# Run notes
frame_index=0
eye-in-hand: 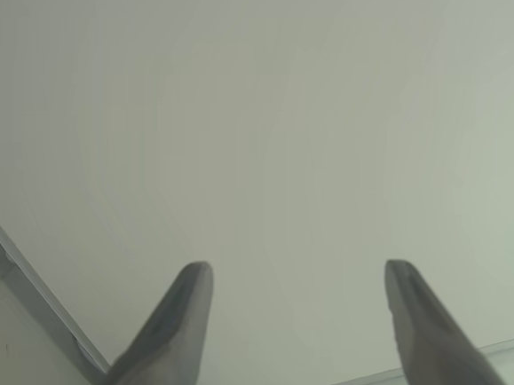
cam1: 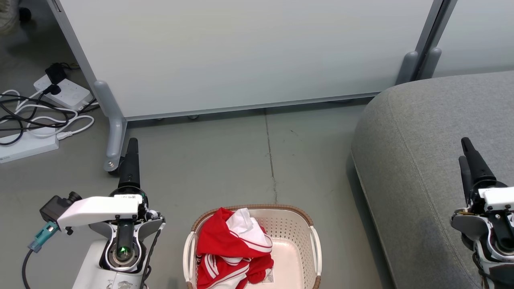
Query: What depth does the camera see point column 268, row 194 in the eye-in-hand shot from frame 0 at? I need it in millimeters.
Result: Around 681 millimeters.
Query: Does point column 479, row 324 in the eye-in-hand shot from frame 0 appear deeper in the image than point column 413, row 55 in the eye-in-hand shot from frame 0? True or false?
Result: true
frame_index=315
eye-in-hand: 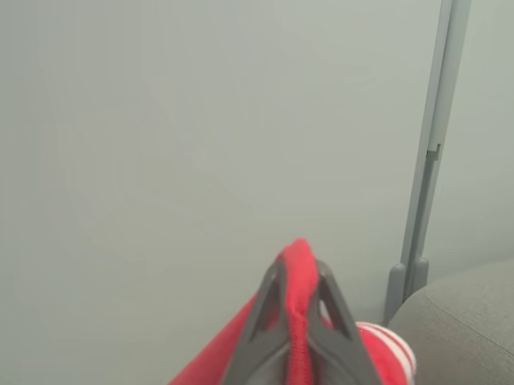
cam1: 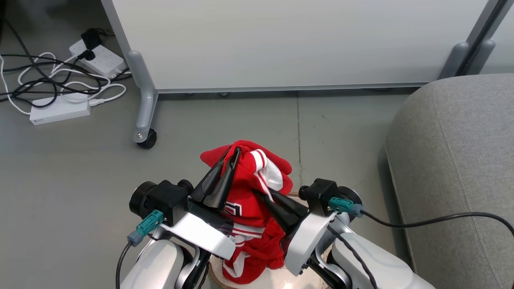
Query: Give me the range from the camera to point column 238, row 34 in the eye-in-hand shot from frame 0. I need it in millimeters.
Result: Depth: 577 millimeters.
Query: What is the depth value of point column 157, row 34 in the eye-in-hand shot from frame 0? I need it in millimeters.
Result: Depth: 580 millimeters.
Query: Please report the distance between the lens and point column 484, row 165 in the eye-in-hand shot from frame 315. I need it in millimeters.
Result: Roughly 967 millimeters from the viewpoint.
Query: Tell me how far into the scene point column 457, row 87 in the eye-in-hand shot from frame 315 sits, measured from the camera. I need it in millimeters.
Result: I'd say 873 millimeters.
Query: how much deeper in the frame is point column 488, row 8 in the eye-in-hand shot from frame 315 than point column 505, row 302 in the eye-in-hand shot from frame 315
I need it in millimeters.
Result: Roughly 309 millimeters.
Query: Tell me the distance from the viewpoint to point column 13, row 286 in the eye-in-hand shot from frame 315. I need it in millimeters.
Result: Looks like 626 millimeters.
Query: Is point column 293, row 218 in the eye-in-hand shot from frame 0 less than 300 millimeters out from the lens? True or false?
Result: false
